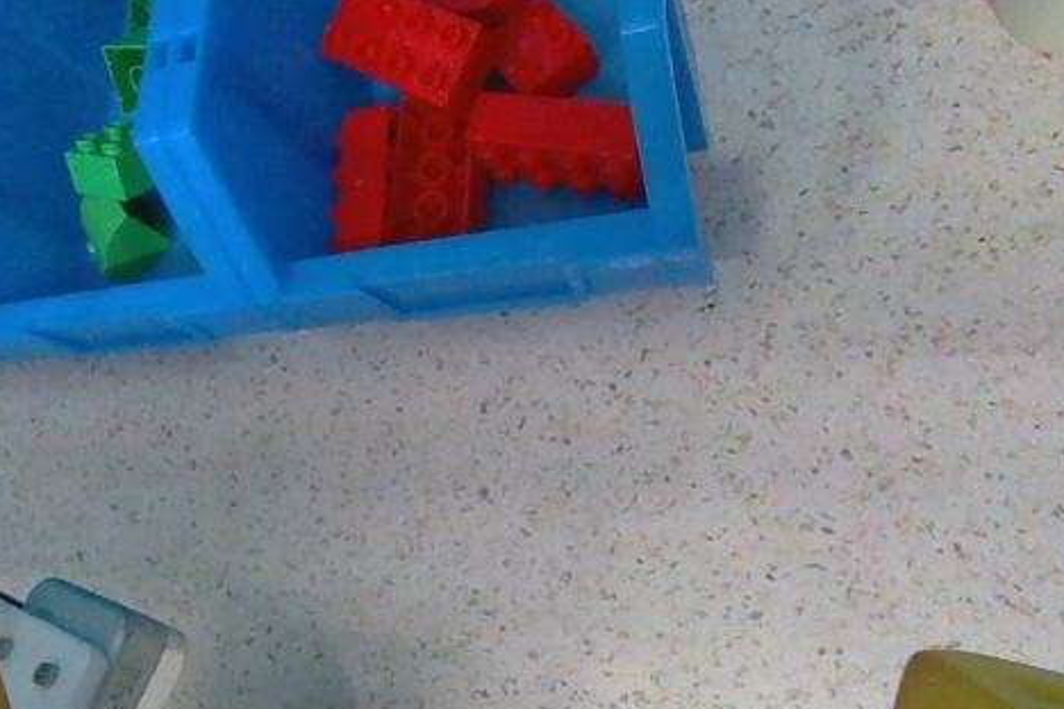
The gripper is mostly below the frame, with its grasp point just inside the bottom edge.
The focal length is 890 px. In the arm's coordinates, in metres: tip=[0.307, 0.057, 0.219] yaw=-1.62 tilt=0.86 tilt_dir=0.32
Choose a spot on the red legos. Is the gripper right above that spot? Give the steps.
Red legos: at (467, 89)
Spot straight below the gripper: (708, 677)
Offset right in the image ≈ -0.059 m
Offset up in the image ≈ 0.202 m
Image right, in the arm's axes = (cos(yaw), sin(yaw)) = (cos(-1.62), sin(-1.62)) = (-0.049, -0.999)
Image up, in the arm's axes = (-sin(yaw), cos(yaw)) = (0.999, -0.049)
Move = offset right * image right + offset up * image up = -0.059 * (-0.049, -0.999) + 0.202 * (0.999, -0.049) = (0.205, 0.049) m
Goal = tip + move = (0.307, 0.057) + (0.205, 0.049) = (0.512, 0.106) m
Length of the move = sqrt(0.205^2 + 0.049^2) = 0.211 m
Lined up (within 0.02 m)? 0.211 >= 0.02, so no
